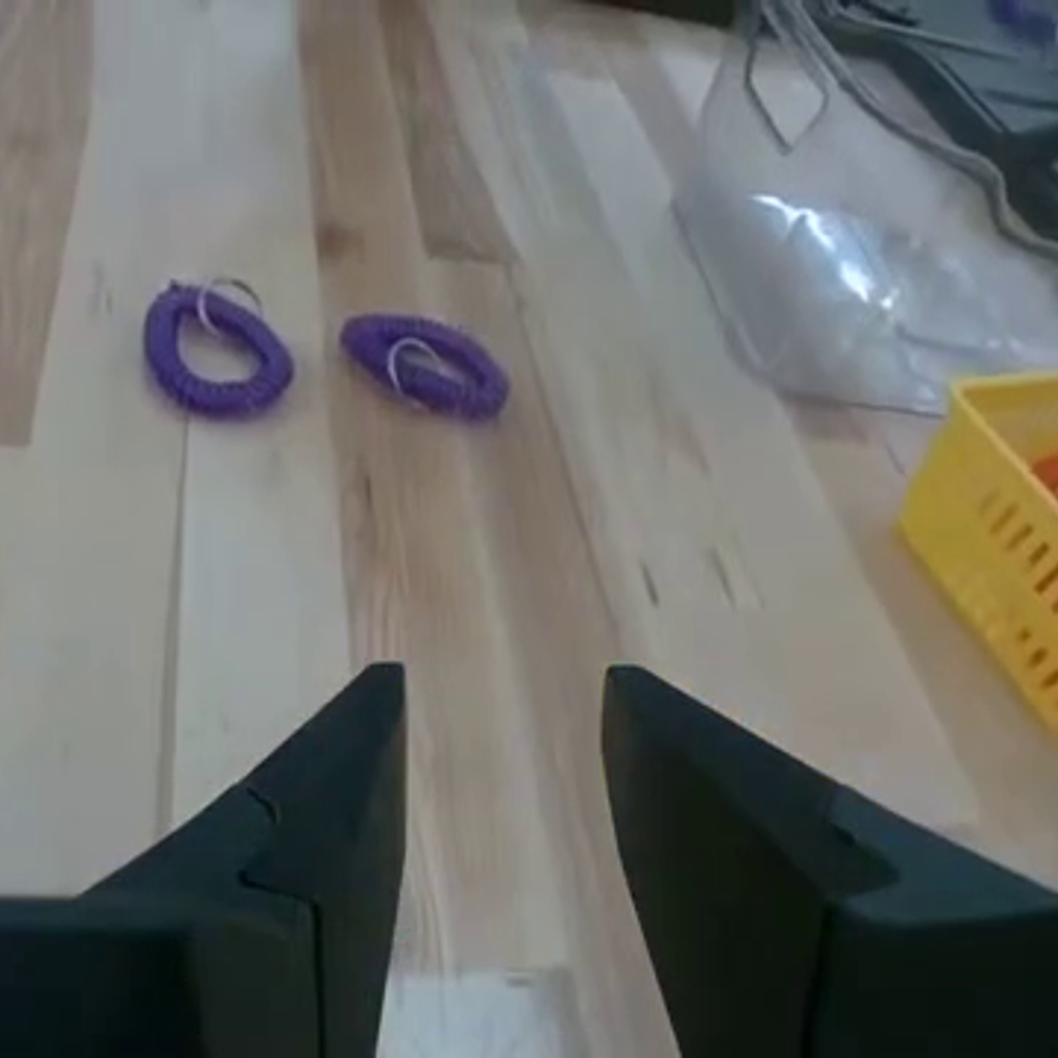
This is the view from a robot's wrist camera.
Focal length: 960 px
Question: Determine the length of the purple keychain at pixel x=374, y=336.
1: 59mm
2: 37mm
Answer: 1

Question: Tell me the distance from the viewpoint to the purple keychain at pixel x=374, y=336.
1: 173mm
2: 325mm
Answer: 2

